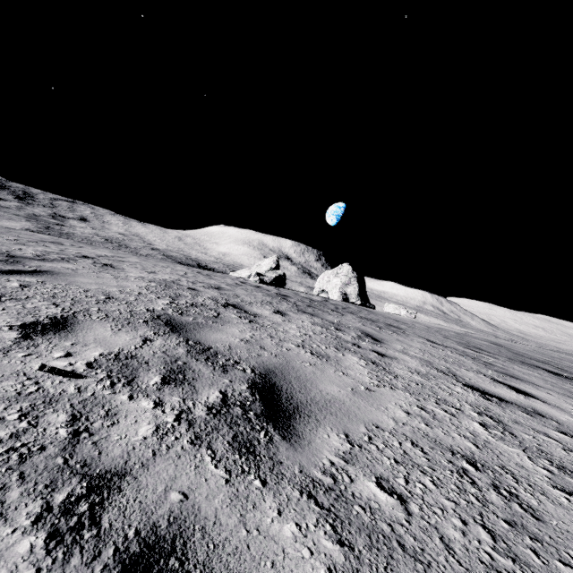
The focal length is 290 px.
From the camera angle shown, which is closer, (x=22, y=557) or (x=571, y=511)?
(x=22, y=557)

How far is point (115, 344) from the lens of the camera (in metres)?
2.37

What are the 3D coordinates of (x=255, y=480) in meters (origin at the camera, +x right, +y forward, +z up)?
(-0.14, 1.30, -0.88)

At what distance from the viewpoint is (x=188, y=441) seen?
1.44 m

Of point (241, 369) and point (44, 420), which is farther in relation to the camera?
point (241, 369)

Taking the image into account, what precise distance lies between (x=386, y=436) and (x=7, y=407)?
2171 mm

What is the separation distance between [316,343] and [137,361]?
2.57 m

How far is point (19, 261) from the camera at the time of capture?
4.73 metres

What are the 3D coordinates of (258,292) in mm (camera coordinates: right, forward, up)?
(-953, 9680, -197)

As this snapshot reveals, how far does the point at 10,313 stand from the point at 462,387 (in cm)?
490

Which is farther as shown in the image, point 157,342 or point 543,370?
point 543,370

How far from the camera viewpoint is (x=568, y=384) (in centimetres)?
611

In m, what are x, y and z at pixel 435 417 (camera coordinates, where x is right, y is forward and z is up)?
(1.32, 2.53, -1.16)

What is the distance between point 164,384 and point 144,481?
0.84m

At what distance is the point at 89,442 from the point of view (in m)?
1.27

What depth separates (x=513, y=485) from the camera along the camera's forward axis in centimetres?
178

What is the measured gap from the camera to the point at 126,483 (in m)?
1.11

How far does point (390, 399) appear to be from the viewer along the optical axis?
2703 mm

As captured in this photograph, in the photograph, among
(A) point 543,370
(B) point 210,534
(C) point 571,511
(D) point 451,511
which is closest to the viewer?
(B) point 210,534

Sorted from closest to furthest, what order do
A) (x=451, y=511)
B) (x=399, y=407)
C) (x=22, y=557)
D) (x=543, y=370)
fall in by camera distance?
(x=22, y=557) < (x=451, y=511) < (x=399, y=407) < (x=543, y=370)

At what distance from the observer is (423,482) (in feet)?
5.27

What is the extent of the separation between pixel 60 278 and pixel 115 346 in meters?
2.61

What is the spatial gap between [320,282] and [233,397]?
36933mm
